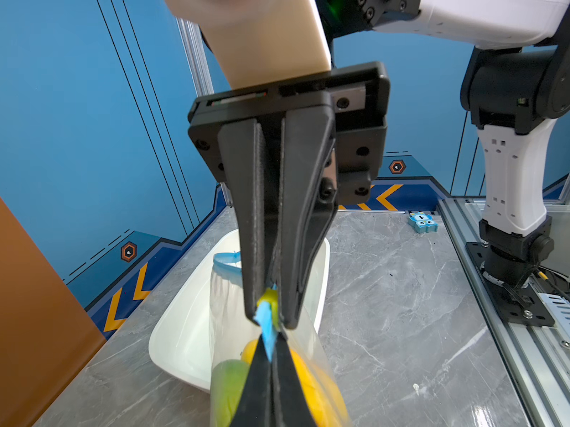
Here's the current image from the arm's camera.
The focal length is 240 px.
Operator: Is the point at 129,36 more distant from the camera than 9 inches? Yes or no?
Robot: Yes.
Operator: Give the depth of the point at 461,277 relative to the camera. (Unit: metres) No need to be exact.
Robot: 0.51
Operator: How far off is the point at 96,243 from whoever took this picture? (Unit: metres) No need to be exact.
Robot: 0.50
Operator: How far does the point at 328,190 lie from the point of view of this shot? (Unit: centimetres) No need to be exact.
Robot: 13
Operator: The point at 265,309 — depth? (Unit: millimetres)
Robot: 89
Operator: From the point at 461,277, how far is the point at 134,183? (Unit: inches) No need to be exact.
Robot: 30
